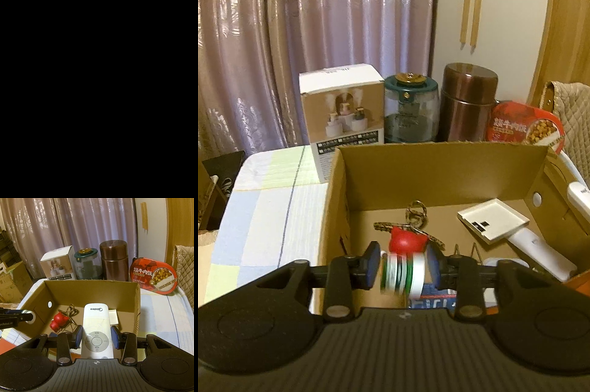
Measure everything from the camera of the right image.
What's the depth to the tape roll near [404, 276]? [cm]

Depth: 13.4 cm.

Which is nearer in depth, point [532, 78] or point [427, 232]?

Point [427, 232] is the nearer one.

What distance separates point [332, 136] from the camera? [cm]

Around 35.7 cm.

Could you tell me how far apart the tape roll near [404, 276] and point [332, 136] really are? [cm]

Around 28.8 cm.

Which object lies further away from the lens, point [428, 25] or point [345, 262]?

Farther: point [428, 25]

How far does the camera sit from point [305, 22]? [cm]

Roughly 82.6 cm.

What is the depth value of point [231, 276]? [cm]

Point [231, 276] sits about 27.4 cm away.

